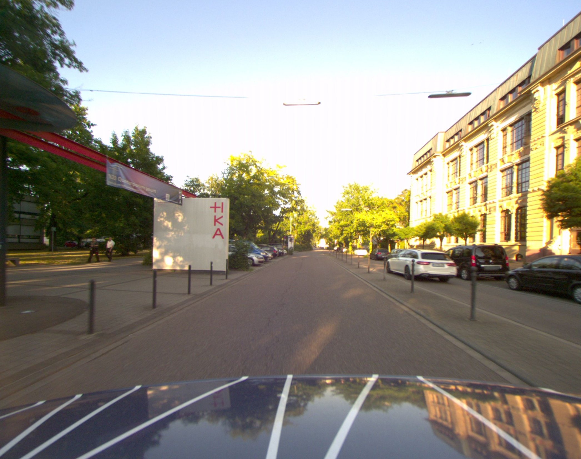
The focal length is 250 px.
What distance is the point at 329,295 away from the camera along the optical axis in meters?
7.99

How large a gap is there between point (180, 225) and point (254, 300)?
765 cm

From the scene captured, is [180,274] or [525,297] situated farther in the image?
[180,274]

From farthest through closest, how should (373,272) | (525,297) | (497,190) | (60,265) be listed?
1. (497,190)
2. (60,265)
3. (373,272)
4. (525,297)

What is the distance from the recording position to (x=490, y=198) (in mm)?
29927

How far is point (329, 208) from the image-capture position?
48.5 m

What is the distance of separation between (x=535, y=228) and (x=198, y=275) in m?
28.9

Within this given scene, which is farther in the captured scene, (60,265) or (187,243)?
(60,265)

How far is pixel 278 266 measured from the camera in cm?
2026

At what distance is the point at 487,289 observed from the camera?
10.2 m

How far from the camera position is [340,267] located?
1756cm

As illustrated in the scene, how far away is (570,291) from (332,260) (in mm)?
18030

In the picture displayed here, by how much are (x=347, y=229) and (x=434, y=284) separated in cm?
4140

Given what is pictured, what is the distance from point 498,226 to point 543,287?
2499 centimetres

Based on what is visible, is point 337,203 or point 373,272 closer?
point 373,272

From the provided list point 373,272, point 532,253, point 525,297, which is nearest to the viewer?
point 525,297

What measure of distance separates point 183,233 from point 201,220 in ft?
3.87

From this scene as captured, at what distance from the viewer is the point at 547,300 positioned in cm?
817

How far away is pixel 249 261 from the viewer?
17.9 m

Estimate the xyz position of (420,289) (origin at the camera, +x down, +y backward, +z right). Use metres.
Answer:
(2.30, -9.51, 4.94)

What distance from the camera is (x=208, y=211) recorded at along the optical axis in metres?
13.2

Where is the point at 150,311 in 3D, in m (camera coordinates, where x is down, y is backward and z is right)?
(2.07, -6.24, -3.56)

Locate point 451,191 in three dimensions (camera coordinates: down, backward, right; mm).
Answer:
(-5864, -40375, 25285)
